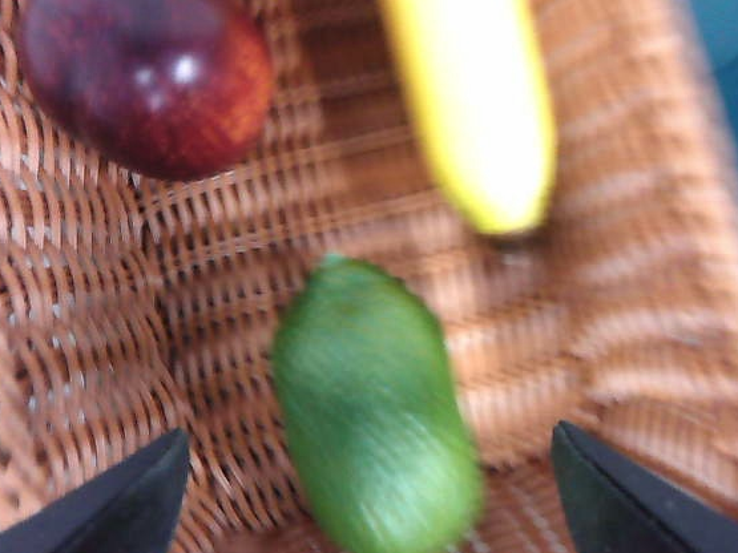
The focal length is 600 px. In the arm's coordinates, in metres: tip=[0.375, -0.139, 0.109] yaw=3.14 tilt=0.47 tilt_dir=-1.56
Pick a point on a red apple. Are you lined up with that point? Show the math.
Red apple: at (144, 72)
Where the gripper would land: (378, 430)
Gap right in the picture ≈ -0.056 m
Gap up in the picture ≈ 0.087 m
Picture right, in the arm's axes = (cos(yaw), sin(yaw)) = (cos(3.14), sin(3.14)) = (-1.000, 0.002)
Picture up, in the arm's axes = (-sin(yaw), cos(yaw)) = (-0.002, -1.000)
Move = gap right × picture right + gap up × picture up = -0.056 × (-1.000, 0.002) + 0.087 × (-0.002, -1.000) = (0.056, -0.087) m
New position = tip + move = (0.375, -0.139) + (0.056, -0.087) = (0.431, -0.226) m
Length of the move = √(0.056² + (-0.087)²) = 0.103 m
Lined up (within 0.02 m)? 0.103 ≥ 0.02, so no
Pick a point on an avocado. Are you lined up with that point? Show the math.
Avocado: at (374, 415)
Where the gripper would land: (378, 430)
Gap right in the picture ≈ -0.001 m
Gap up in the picture ≈ 0.003 m
Picture right, in the arm's axes = (cos(yaw), sin(yaw)) = (cos(3.14), sin(3.14)) = (-1.000, 0.002)
Picture up, in the arm's axes = (-sin(yaw), cos(yaw)) = (-0.002, -1.000)
Move = gap right × picture right + gap up × picture up = -0.001 × (-1.000, 0.002) + 0.003 × (-0.002, -1.000) = (0.001, -0.003) m
New position = tip + move = (0.375, -0.139) + (0.001, -0.003) = (0.376, -0.142) m
Length of the move = √(0.001² + (-0.003)²) = 0.003 m
Lined up (within 0.02 m)? 0.003 < 0.02, so yes
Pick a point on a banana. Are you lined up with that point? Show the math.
Banana: at (470, 92)
Where the gripper would land: (378, 430)
Gap right in the picture ≈ 0.026 m
Gap up in the picture ≈ 0.090 m
Picture right, in the arm's axes = (cos(yaw), sin(yaw)) = (cos(3.14), sin(3.14)) = (-1.000, 0.002)
Picture up, in the arm's axes = (-sin(yaw), cos(yaw)) = (-0.002, -1.000)
Move = gap right × picture right + gap up × picture up = 0.026 × (-1.000, 0.002) + 0.090 × (-0.002, -1.000) = (-0.026, -0.090) m
New position = tip + move = (0.375, -0.139) + (-0.026, -0.090) = (0.349, -0.229) m
Length of the move = √((-0.026)² + (-0.090)²) = 0.094 m
Lined up (within 0.02 m)? 0.094 ≥ 0.02, so no
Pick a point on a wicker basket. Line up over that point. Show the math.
Wicker basket: at (71, 350)
Where the gripper would land: (378, 430)
Gap right in the picture ≈ -0.083 m
Gap up in the picture ≈ 0.021 m
Picture right, in the arm's axes = (cos(yaw), sin(yaw)) = (cos(3.14), sin(3.14)) = (-1.000, 0.002)
Picture up, in the arm's axes = (-sin(yaw), cos(yaw)) = (-0.002, -1.000)
Move = gap right × picture right + gap up × picture up = -0.083 × (-1.000, 0.002) + 0.021 × (-0.002, -1.000) = (0.083, -0.021) m
New position = tip + move = (0.375, -0.139) + (0.083, -0.021) = (0.458, -0.160) m
Length of the move = √(0.083² + (-0.021)²) = 0.086 m
Lined up before moving (within 0.02 m)? 0.086 ≥ 0.02, so no
